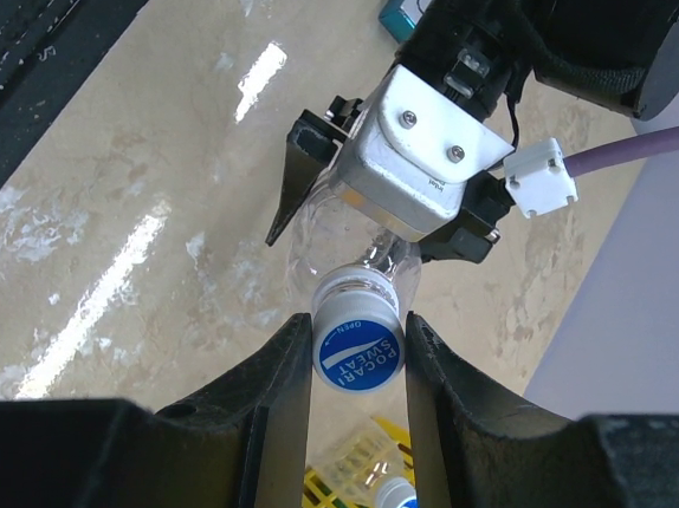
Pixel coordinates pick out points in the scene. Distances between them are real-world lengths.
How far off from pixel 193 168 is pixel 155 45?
0.101 m

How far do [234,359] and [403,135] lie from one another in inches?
14.46

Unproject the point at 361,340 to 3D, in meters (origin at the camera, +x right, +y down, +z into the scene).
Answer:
(0.006, 0.025, 0.133)

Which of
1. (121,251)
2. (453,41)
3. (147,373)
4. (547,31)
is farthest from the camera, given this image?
(147,373)

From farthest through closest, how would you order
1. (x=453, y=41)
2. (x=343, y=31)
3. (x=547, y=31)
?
1. (x=343, y=31)
2. (x=453, y=41)
3. (x=547, y=31)

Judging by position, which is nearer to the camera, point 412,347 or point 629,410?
point 412,347

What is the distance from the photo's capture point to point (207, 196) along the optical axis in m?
0.426

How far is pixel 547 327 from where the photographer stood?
2.374 ft

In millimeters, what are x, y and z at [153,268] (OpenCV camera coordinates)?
(-162, 13, 412)

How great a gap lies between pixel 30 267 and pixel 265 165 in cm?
20.9

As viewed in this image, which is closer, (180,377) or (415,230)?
(415,230)

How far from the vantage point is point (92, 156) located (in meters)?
0.376

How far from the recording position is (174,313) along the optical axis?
42.8 centimetres

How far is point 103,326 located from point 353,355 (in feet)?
1.112

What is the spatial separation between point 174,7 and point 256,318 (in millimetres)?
282

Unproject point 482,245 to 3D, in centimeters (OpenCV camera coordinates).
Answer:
(6.9, -0.4, 22.2)

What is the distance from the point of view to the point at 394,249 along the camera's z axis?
0.610ft

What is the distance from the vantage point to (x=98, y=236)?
387 mm

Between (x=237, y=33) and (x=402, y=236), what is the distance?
32.8 centimetres

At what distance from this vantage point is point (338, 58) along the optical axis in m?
0.467

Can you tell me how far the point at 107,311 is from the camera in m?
0.399

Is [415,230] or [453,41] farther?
[453,41]

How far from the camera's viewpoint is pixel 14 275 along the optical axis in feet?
1.192
